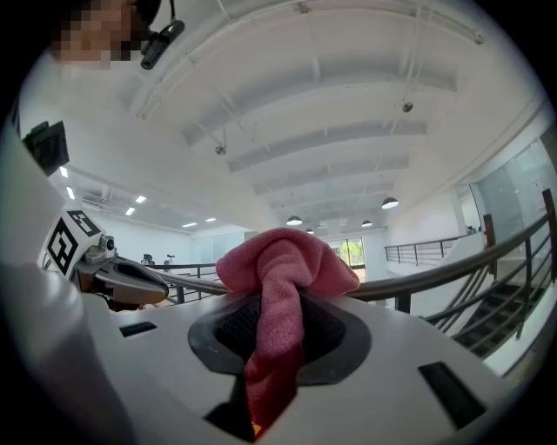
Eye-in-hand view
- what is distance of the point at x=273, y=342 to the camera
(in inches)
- 2.8in
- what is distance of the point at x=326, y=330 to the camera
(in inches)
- 2.5in
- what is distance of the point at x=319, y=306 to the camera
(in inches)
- 2.8in
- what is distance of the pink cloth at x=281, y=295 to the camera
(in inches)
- 3.3in
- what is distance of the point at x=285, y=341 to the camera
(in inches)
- 2.8in
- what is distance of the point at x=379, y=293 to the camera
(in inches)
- 15.8in
